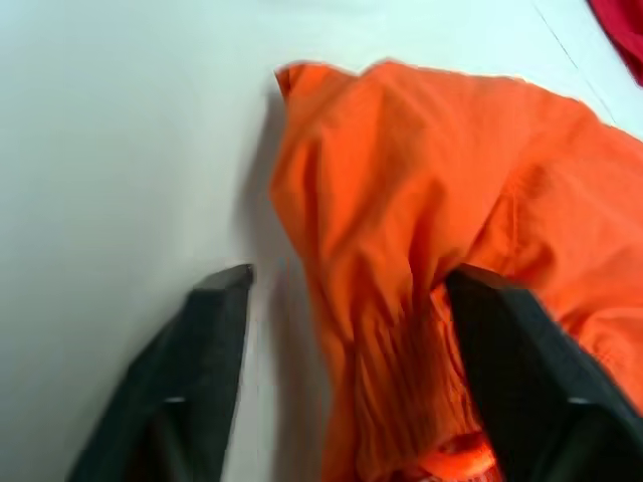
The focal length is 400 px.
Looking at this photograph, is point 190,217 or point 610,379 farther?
point 190,217

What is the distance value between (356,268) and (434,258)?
1.9 centimetres

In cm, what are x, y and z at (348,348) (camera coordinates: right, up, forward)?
(0.7, -2.5, 9.1)

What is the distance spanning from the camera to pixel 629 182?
5.56 inches

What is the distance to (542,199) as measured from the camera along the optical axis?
4.58 inches

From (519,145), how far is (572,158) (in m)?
0.03

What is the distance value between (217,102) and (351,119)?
0.06 m

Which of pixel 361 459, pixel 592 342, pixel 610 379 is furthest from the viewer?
pixel 592 342

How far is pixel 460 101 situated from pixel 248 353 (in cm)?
9.6

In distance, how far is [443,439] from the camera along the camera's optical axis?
8.3 centimetres

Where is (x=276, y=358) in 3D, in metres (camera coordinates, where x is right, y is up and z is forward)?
(-0.011, -0.032, 0.108)

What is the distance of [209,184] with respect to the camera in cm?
13.2

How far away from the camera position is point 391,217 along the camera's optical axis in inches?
3.67

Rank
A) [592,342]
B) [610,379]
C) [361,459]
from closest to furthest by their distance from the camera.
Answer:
1. [610,379]
2. [361,459]
3. [592,342]

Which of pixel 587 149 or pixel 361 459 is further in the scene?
pixel 587 149

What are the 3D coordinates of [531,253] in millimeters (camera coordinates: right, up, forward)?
(60, -3, 110)

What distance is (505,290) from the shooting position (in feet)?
0.25

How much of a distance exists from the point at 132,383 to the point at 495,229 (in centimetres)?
9.7

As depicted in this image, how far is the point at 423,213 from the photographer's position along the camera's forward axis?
0.10 m

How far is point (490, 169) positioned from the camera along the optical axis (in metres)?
0.11

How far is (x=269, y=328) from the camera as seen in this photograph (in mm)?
112

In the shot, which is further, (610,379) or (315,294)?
(315,294)

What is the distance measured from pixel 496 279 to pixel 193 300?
0.06m
